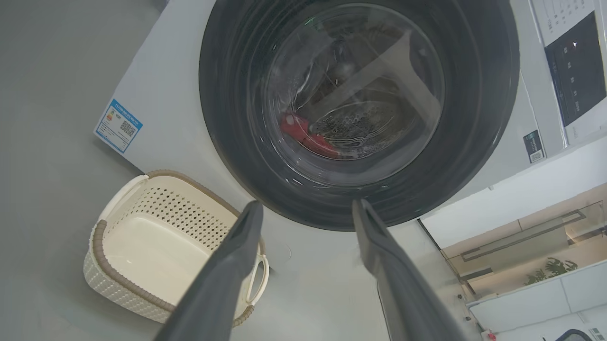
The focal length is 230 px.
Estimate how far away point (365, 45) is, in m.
0.33
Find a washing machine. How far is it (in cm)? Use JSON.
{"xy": [405, 95], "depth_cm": 35.9}
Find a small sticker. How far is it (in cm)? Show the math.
Position in the image: (119, 127)
Edges: (104, 115), (134, 137)
Span in the image = sqrt((134 - 104)^2 + (137 - 115)^2) = 37 px
True span: about 6.1 cm
Distance = focal length * true span / span in the image = 230 * 6.1 / 37 = 37.9 cm
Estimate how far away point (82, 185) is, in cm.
38.8
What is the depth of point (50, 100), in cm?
39.4
